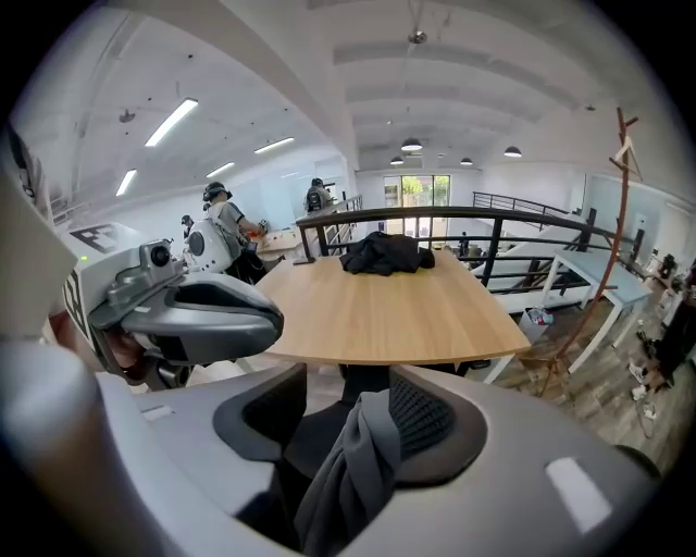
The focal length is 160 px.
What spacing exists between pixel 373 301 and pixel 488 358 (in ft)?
1.49

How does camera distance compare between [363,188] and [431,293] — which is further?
[363,188]

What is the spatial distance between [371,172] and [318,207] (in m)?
5.31

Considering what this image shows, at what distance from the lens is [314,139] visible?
4104 mm

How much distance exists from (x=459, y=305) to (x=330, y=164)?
585.0 cm

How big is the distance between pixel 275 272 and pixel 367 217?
750 millimetres

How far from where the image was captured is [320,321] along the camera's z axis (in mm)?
610

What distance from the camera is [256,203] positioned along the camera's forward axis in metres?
5.35

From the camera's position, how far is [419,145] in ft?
10.31

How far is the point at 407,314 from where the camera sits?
1.896 feet

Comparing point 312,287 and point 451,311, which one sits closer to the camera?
point 451,311

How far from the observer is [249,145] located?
398.0cm

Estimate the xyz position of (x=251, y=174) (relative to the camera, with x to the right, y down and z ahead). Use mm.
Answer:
(-3442, -3861, 4789)

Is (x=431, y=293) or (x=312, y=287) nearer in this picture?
(x=431, y=293)

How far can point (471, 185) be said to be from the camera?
586.6cm

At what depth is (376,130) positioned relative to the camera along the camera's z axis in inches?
160.51

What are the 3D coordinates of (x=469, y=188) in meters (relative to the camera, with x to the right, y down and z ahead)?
(5.569, -4.311, 5.970)
